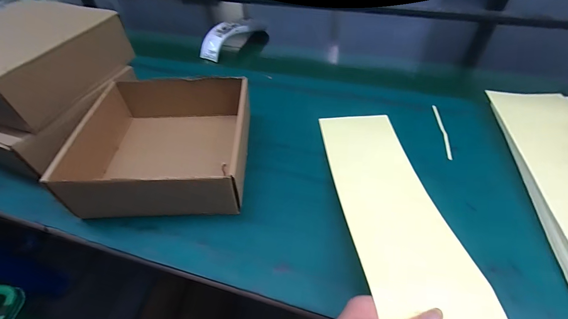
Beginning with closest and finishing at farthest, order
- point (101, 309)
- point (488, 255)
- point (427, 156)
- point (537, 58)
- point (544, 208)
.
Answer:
point (488, 255) < point (544, 208) < point (427, 156) < point (101, 309) < point (537, 58)

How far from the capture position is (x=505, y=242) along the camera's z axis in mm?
303

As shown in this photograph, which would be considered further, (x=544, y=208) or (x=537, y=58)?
(x=537, y=58)

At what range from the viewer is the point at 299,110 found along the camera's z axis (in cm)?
46.4

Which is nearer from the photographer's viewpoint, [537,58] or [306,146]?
[306,146]

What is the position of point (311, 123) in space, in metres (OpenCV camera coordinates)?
(0.043, -0.055, 0.443)

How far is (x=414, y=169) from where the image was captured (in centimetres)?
37.8

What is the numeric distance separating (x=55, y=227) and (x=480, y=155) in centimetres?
55.3

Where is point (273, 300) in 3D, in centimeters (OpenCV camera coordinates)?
(-1.0, 13.9, 28.0)

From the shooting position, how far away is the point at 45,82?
1.109 ft

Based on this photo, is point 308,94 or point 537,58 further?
point 537,58

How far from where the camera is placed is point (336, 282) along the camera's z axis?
29.2 centimetres

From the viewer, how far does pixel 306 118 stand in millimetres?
451

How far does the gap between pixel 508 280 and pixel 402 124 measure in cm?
24.0

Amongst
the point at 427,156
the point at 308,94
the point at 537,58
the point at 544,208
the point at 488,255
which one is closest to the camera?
the point at 488,255

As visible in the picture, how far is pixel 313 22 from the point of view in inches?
62.72

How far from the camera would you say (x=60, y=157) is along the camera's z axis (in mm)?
318

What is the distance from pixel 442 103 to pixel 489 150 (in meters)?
0.117

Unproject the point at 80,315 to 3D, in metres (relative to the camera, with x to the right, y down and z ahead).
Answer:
(-0.609, 0.468, 0.854)

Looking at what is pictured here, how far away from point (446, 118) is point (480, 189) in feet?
0.461

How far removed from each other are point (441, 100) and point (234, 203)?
0.390 meters

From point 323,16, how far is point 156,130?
1376 mm

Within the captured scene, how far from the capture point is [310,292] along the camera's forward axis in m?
0.287
